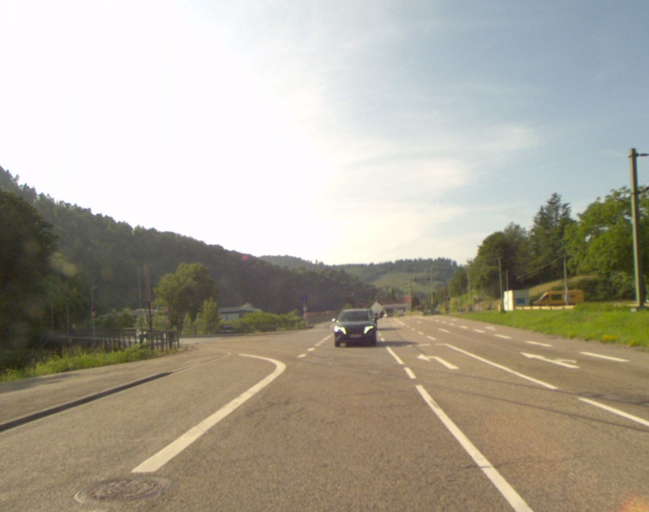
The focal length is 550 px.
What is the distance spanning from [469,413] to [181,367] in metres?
11.8

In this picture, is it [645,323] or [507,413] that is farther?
[645,323]

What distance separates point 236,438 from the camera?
720 cm

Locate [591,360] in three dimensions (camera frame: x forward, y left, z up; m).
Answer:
(15.15, -7.63, -3.03)

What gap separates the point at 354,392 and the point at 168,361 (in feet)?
37.6

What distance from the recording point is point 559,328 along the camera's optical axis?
26330mm

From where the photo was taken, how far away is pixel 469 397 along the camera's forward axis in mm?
9701

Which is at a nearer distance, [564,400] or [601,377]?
[564,400]

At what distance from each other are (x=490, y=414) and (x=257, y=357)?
45.6 ft

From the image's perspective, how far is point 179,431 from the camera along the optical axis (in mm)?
7972

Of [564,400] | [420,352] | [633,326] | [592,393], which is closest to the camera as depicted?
[564,400]

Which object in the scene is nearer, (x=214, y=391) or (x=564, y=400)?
(x=564, y=400)

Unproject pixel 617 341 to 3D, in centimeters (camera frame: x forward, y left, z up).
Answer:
(1923, -1059, -315)

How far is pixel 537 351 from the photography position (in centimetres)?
1836

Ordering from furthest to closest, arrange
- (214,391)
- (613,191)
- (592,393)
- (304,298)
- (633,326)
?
(613,191), (304,298), (633,326), (214,391), (592,393)

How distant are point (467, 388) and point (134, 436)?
20.9ft

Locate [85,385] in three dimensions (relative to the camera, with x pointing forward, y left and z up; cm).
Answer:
(1365, 597, -331)

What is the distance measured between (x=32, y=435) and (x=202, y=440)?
9.13 ft

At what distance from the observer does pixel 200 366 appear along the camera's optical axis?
1823 cm

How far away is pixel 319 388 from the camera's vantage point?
11666 mm

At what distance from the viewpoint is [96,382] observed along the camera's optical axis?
47.1 feet

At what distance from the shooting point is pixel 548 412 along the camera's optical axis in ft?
26.8

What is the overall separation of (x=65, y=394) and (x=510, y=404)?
937 centimetres
